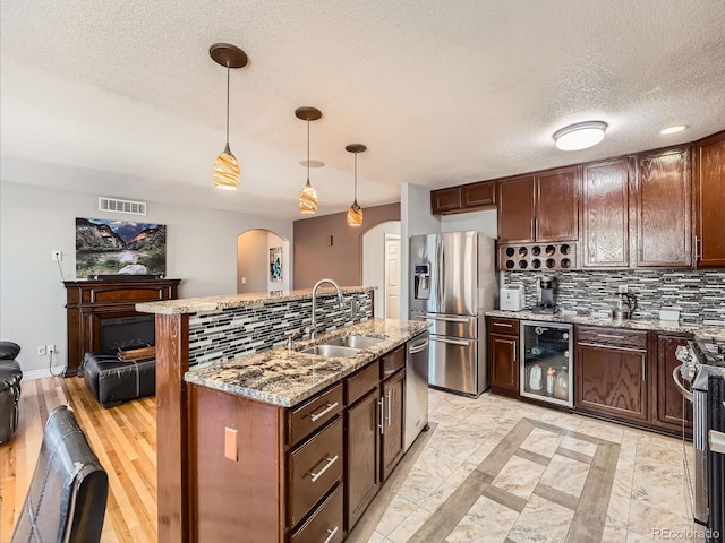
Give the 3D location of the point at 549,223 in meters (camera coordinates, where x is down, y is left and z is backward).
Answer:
(-0.51, -2.00, -3.53)

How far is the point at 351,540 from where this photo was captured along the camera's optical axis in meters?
1.73

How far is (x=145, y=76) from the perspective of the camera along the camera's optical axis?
1.88m

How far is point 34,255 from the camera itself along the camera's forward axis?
4.29m

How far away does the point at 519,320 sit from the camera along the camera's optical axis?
3.51 metres

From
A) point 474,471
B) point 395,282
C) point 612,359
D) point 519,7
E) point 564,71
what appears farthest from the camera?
point 395,282

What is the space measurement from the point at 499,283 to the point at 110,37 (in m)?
4.06

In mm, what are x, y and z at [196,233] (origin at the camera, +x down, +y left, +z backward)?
(-654, 2860, -5707)

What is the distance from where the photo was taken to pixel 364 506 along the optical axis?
1.84 meters

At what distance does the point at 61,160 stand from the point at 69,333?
239 cm

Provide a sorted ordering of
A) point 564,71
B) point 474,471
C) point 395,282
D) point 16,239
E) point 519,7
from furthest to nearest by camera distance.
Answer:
point 395,282
point 16,239
point 474,471
point 564,71
point 519,7

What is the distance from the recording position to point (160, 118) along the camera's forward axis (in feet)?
7.91

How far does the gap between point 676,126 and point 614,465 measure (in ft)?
8.42

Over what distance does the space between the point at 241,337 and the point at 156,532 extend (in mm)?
1127

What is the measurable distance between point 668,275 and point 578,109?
2.05m

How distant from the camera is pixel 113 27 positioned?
1.51 m

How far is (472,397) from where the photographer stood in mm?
3641

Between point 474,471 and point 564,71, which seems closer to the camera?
point 564,71

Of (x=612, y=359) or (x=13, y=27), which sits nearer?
(x=13, y=27)

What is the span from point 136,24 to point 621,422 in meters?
4.43

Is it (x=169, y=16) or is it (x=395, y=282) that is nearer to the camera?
(x=169, y=16)

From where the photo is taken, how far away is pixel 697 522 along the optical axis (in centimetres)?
168

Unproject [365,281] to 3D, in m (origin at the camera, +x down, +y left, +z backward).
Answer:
(0.18, -0.05, -6.05)
